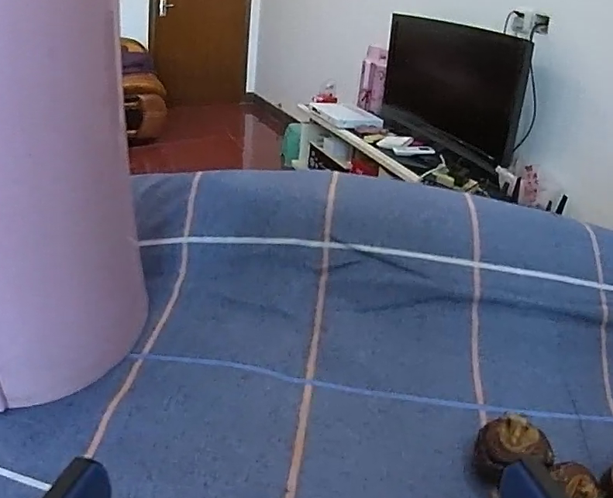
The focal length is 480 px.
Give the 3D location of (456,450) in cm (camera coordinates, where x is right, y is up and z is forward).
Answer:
(7.0, -9.1, 19.7)

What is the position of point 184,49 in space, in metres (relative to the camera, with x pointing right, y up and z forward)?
(-1.041, 1.766, 3.794)

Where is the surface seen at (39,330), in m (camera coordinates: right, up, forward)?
(-0.120, -0.032, 0.186)

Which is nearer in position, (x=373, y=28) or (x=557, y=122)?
(x=557, y=122)

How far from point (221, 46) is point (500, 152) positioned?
3176 mm

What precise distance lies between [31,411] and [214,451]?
9.5 centimetres

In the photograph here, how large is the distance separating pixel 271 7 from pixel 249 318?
12.795 feet

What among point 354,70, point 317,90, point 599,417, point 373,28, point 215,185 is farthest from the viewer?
point 317,90

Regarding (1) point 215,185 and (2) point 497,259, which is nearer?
(2) point 497,259

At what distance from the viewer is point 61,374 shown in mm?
200

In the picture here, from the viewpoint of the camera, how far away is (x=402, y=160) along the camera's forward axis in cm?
166.0

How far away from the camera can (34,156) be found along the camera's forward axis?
0.16m

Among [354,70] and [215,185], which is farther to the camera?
[354,70]

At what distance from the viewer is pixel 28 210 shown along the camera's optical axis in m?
0.17

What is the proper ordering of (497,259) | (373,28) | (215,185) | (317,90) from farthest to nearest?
(317,90)
(373,28)
(215,185)
(497,259)

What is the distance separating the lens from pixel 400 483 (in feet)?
0.58

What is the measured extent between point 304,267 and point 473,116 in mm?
1487

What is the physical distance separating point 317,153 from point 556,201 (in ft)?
4.06

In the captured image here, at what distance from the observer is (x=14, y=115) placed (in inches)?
5.80

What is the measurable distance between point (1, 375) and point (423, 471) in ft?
0.65

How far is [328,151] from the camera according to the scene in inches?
84.69

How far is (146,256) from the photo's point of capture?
0.30 m

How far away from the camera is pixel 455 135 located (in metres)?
1.66
